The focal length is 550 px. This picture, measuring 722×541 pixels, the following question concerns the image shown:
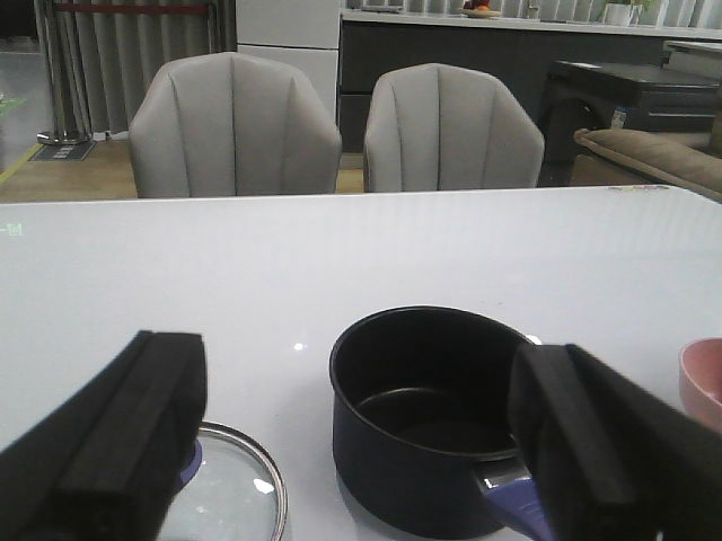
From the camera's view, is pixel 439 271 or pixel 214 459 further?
pixel 439 271

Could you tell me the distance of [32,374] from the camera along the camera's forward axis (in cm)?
49.9

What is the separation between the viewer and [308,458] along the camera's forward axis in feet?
1.406

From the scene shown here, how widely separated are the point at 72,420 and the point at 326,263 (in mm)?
651

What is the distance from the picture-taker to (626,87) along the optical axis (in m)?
1.905

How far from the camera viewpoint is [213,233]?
0.789 meters

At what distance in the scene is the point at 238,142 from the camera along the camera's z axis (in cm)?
133.4

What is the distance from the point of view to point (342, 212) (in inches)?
34.88

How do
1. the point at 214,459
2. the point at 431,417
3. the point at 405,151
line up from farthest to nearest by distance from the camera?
the point at 405,151 → the point at 431,417 → the point at 214,459

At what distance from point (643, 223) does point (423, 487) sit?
74.0cm

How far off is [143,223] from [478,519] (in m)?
0.624

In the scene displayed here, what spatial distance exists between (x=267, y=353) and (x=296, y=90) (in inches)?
35.58

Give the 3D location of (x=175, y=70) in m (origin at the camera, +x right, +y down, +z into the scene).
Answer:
(-0.418, -0.392, 1.246)

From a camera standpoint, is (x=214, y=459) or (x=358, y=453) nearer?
(x=358, y=453)

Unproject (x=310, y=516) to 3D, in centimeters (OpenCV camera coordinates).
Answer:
(-3.5, 18.7, 38.4)

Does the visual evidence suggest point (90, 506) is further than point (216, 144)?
No

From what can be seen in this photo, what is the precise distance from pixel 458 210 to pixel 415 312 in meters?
0.490

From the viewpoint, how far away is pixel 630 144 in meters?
1.698

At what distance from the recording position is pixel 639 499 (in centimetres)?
7.3

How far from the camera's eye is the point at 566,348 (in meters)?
0.101

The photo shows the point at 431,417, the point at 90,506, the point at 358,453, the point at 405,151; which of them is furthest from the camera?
the point at 405,151

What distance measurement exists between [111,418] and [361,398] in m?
0.407

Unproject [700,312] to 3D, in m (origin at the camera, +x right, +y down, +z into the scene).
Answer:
(0.405, 0.081, 0.668)
